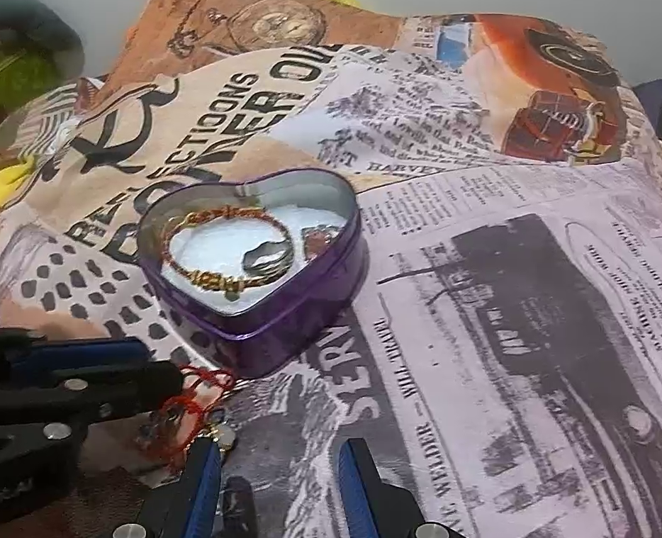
Q: Please report the distance between the lens and the spot at pixel (x=81, y=42). Roughly is fine. Say it as you would aloud.
A: one hundred thirty-three centimetres
Q: In this image, which is closer: the spot at pixel (x=215, y=265) or the spot at pixel (x=285, y=398)?
A: the spot at pixel (x=285, y=398)
Q: Is the spot at pixel (x=122, y=441) out past 6 centimetres from the camera?
A: yes
Q: Could you estimate how far the spot at pixel (x=390, y=205) is from the camera? Roughly is fine. Say it as you would aloud.
A: twenty-three centimetres
Q: Out of the spot at pixel (x=113, y=278) and the spot at pixel (x=487, y=5), which one is the farther away?
A: the spot at pixel (x=487, y=5)
